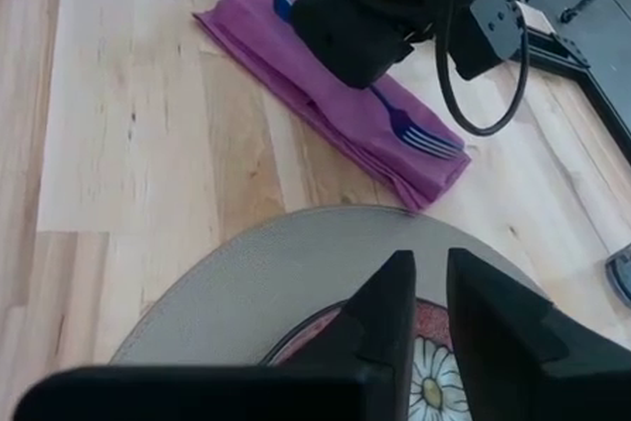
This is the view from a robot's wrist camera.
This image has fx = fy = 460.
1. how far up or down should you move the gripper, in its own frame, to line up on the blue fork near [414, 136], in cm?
Down: 3.9 cm.
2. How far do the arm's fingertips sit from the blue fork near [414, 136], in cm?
28.9 cm.
